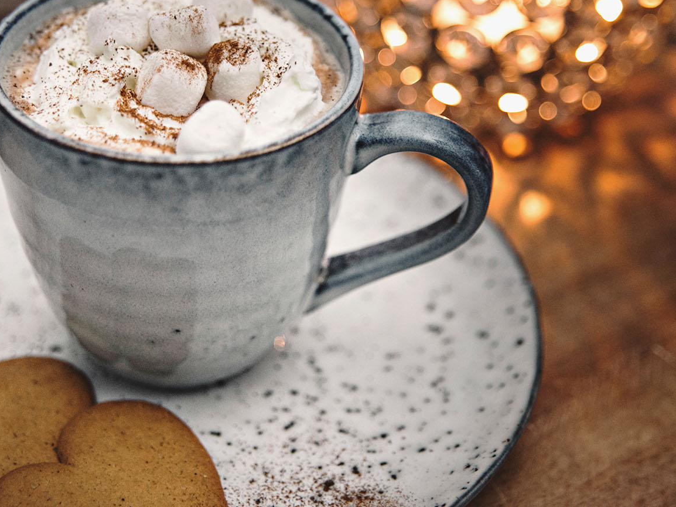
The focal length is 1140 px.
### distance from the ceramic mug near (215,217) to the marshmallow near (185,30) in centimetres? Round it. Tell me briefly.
5cm

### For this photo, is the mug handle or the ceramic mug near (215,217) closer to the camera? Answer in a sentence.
The closer one is the ceramic mug.

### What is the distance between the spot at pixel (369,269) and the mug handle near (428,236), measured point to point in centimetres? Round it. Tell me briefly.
2cm or so.

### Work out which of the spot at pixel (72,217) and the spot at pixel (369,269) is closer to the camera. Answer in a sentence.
The spot at pixel (72,217) is nearer.

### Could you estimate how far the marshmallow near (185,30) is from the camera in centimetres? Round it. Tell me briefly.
Approximately 27cm.

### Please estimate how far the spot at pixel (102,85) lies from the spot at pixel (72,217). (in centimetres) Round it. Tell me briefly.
Just about 3cm.

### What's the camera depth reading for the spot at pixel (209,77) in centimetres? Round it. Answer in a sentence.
That's 27cm.

